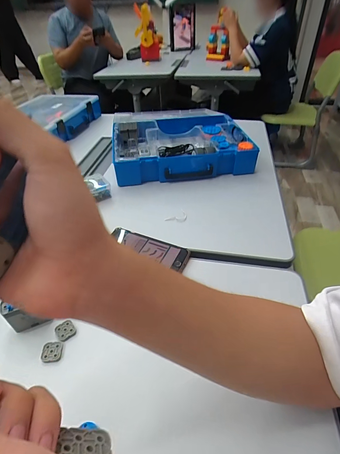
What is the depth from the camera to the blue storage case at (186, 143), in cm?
75.9
